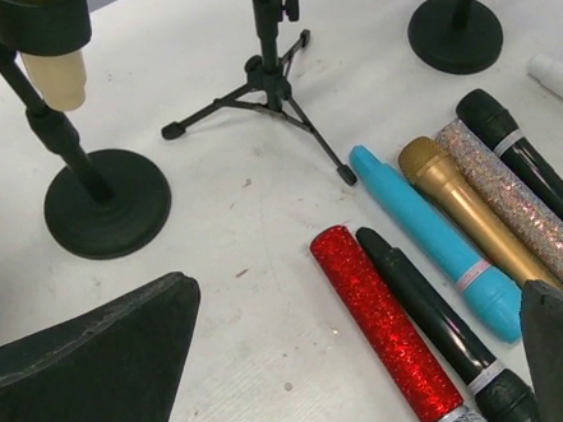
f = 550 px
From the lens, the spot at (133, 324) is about 11.7 cm away.
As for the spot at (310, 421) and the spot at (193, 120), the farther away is the spot at (193, 120).
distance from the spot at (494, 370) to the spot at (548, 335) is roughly 34.2 cm
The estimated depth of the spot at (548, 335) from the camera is 11.5 cm.
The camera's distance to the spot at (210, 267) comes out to 51.8 cm.
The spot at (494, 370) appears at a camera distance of 42.2 cm.
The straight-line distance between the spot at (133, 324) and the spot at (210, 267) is 40.3 cm.
